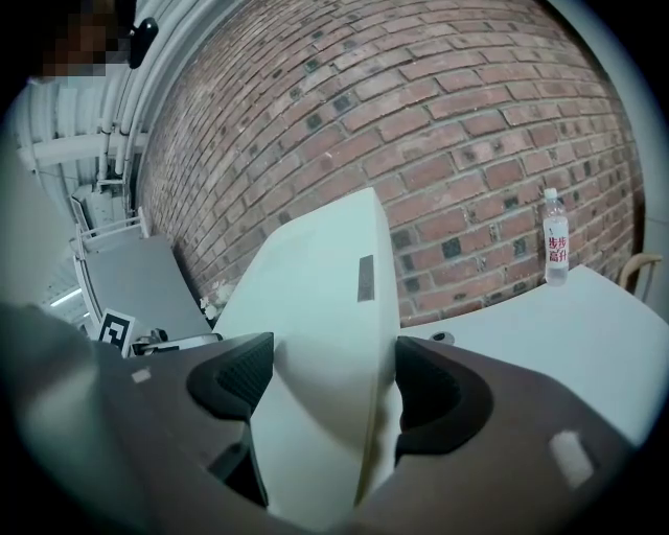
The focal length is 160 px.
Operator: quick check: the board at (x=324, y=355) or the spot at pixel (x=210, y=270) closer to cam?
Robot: the board at (x=324, y=355)
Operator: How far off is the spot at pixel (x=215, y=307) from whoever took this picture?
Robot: about 44.9 centimeters
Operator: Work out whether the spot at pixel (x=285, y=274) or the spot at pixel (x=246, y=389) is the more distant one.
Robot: the spot at pixel (x=285, y=274)
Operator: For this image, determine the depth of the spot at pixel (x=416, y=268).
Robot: about 35.0 centimeters
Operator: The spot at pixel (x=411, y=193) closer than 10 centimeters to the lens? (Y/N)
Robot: N
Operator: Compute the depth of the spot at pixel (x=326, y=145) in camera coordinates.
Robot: about 32.4 centimeters
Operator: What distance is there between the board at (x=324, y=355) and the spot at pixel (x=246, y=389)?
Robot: about 4.4 centimeters
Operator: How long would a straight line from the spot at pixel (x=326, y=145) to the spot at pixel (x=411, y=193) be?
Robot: about 22.4 centimeters
